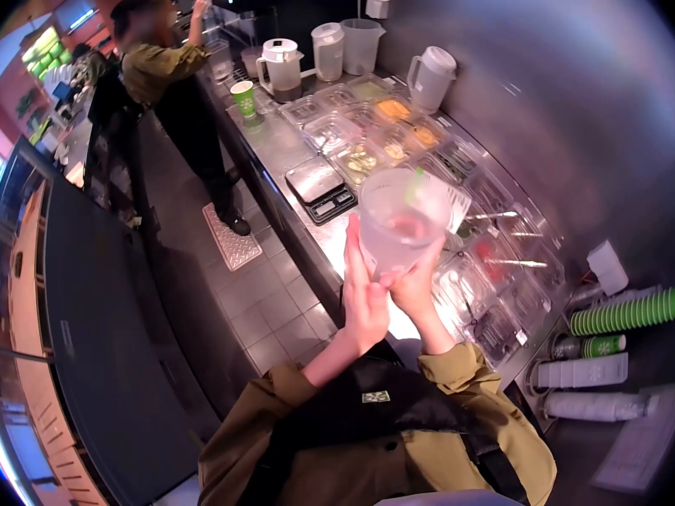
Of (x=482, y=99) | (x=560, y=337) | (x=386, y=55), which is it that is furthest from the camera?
(x=386, y=55)

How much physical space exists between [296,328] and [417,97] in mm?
1299

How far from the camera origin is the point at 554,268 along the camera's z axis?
0.696m

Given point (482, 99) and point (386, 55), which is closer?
point (482, 99)

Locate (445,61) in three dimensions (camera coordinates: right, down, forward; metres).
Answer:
(0.381, -0.680, 0.678)

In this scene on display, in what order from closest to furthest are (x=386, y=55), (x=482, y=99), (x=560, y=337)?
(x=560, y=337) < (x=482, y=99) < (x=386, y=55)

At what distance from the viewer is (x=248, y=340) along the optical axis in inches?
54.46

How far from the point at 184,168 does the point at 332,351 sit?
2.086m

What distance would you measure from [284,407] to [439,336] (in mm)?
240

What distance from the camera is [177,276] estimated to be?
1.447 m

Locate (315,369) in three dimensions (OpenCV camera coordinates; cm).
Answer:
(-3.1, 16.2, 33.5)

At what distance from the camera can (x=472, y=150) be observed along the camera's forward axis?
2.830ft

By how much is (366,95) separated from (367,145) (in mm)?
358

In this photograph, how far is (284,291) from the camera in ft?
4.858

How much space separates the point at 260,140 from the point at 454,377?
3.154 ft

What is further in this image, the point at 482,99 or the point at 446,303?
the point at 482,99

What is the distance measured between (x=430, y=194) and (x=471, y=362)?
27.5cm

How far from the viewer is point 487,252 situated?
0.732m

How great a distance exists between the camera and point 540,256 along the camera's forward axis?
0.720 metres

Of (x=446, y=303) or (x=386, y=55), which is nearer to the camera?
(x=446, y=303)

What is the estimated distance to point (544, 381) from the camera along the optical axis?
53.3 centimetres

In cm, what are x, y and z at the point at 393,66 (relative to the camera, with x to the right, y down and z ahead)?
(28.1, -93.4, 103.6)

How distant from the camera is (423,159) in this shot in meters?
0.844
